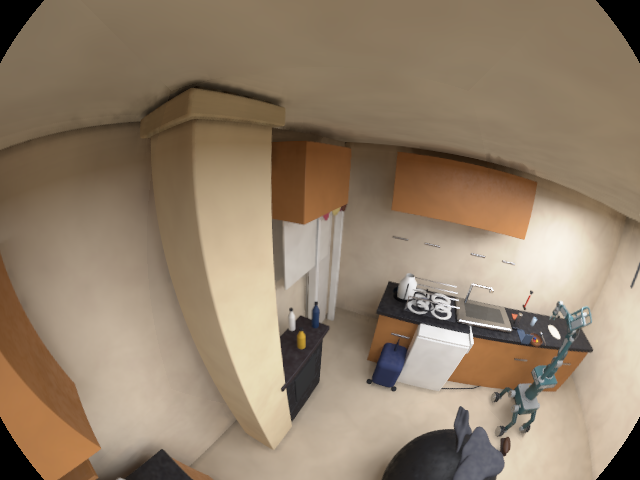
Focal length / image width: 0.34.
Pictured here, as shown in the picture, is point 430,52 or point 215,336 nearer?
point 430,52

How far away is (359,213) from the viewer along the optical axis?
9.698ft

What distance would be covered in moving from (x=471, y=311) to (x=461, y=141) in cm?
189.7

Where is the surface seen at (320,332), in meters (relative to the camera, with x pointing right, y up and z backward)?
(0.004, -0.816, -1.829)

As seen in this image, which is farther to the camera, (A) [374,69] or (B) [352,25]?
(A) [374,69]

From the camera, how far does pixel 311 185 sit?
1.431 m

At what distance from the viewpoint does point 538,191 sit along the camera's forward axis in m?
1.706

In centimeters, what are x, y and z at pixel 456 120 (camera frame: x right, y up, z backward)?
(54.3, 47.6, -67.0)

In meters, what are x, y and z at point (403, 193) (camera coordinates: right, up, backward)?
(0.853, 0.475, -2.108)

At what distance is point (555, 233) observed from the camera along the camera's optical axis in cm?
168.7

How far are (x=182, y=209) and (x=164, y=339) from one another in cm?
89.8

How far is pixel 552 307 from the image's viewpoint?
73.45 inches

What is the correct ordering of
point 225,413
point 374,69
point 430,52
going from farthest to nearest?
point 225,413 → point 374,69 → point 430,52

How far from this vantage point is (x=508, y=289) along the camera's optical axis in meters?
2.221

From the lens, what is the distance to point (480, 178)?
1683 mm

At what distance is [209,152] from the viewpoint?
54.0 centimetres

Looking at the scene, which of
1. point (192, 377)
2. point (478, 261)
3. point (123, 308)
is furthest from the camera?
point (478, 261)

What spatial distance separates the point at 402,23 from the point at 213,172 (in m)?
0.586

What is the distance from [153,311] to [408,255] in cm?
283.6

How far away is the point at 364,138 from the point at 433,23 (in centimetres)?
203.1

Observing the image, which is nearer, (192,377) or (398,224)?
(192,377)

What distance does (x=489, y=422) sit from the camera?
137.2 cm

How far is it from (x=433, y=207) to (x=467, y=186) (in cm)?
42.2
